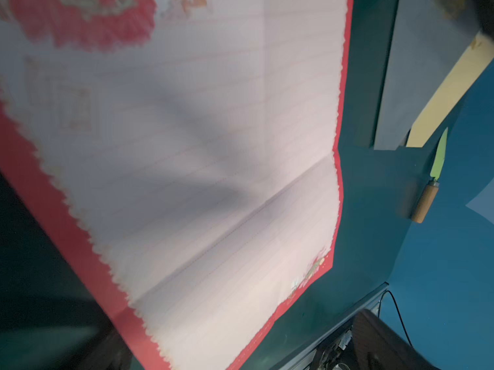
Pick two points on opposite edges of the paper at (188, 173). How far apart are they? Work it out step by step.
Physical size ≈ 17.8 cm
Opposite edges: (3, 173), (338, 173)
Size in pixels = 338 - 3 = 335 px
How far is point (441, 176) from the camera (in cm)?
50.6
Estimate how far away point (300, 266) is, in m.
0.186
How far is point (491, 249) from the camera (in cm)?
45.4
